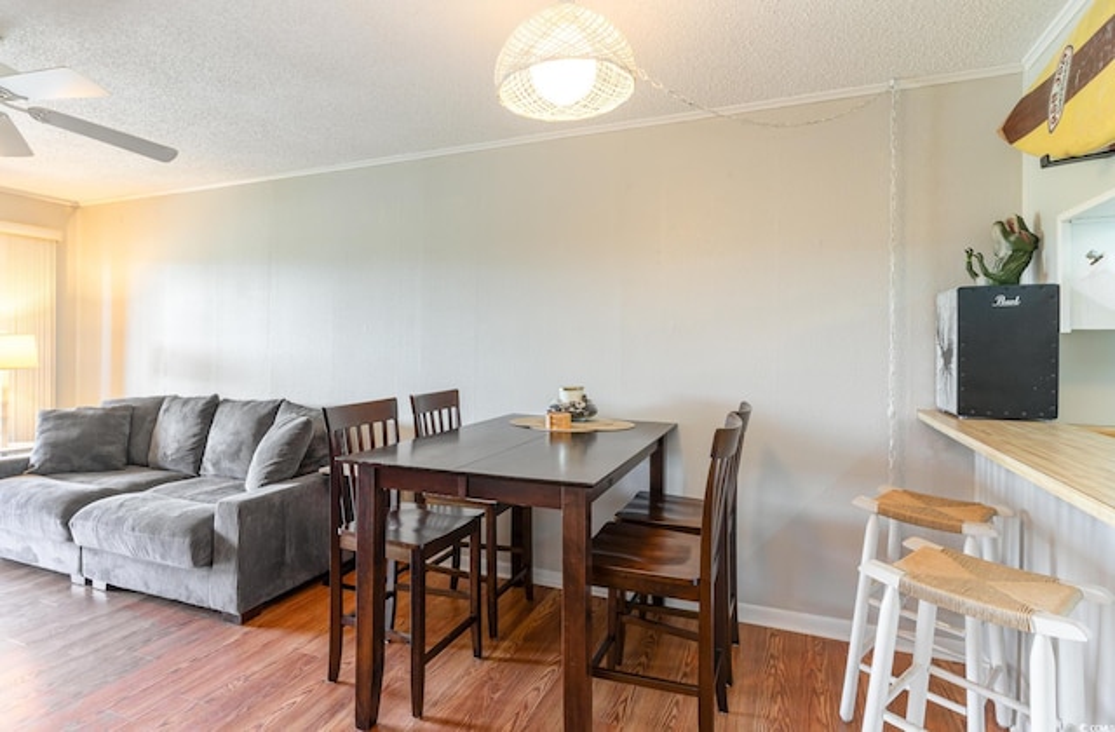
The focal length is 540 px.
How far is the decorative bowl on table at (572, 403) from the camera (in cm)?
260.4
